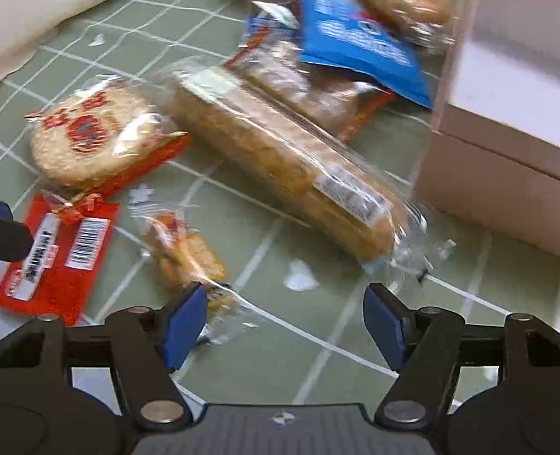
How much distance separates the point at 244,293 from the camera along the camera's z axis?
0.186 m

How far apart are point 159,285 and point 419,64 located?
0.212m

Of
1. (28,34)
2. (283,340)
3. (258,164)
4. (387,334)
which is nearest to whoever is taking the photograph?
(387,334)

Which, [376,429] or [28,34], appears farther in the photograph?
[28,34]

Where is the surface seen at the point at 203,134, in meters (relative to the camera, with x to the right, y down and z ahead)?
(-0.042, -0.050, 0.215)

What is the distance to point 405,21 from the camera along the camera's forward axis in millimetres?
239

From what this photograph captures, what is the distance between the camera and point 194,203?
0.212m

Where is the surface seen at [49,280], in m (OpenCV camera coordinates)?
(-0.118, 0.029, 0.187)

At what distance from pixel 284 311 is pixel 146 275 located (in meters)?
0.069

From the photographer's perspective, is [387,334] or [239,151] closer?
[387,334]

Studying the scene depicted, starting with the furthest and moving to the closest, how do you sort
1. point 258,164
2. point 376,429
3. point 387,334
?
point 258,164 → point 387,334 → point 376,429

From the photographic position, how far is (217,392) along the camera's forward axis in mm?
164

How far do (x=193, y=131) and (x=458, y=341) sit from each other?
18.3cm

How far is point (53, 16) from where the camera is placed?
0.294 m

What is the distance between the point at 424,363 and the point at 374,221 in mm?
102

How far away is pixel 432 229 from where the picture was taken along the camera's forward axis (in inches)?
7.72

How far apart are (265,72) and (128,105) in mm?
84

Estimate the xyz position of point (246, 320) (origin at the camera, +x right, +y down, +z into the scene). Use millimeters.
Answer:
(-15, 42, 180)

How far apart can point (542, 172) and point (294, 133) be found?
118mm

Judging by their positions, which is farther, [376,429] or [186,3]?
[186,3]

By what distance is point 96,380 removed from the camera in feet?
0.519

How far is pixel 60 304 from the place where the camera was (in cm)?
18.0

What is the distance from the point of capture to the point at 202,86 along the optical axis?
0.211m
